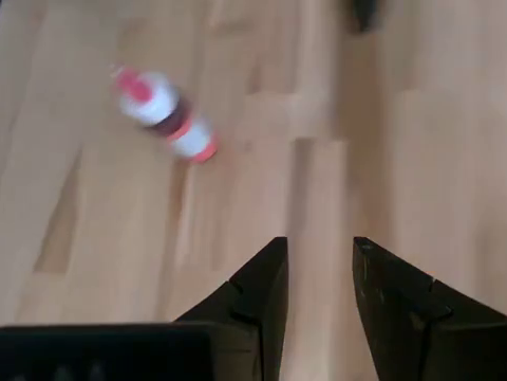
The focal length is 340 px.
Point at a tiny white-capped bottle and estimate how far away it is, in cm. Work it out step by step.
Pixel: (154, 104)
Endpoints: (151, 131), (179, 94)
Size in pixels = sqrt((179 - 151)^2 + (131 - 94)^2) = 46 px
Real size: about 2.9 cm
Depth = focal length * real size / size in pixels = 340 * 2.9 / 46 = 21.4 cm
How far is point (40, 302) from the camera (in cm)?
28.3
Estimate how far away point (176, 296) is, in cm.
27.4
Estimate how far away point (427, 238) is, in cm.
26.5
